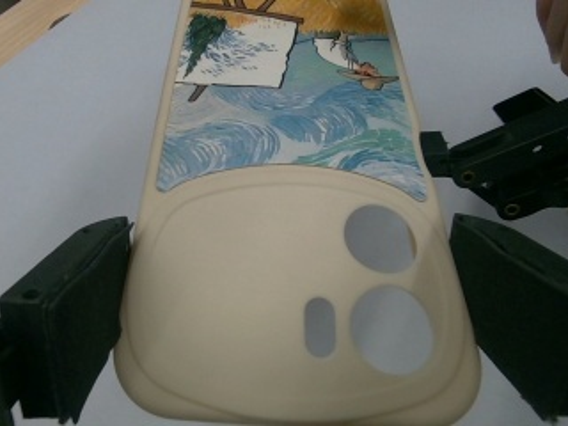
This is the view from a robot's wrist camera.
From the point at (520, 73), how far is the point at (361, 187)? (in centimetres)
30.6
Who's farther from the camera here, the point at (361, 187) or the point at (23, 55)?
point at (23, 55)
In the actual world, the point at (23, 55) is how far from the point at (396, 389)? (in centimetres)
38.9
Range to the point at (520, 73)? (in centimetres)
32.1
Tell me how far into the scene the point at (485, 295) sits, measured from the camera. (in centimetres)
8.2
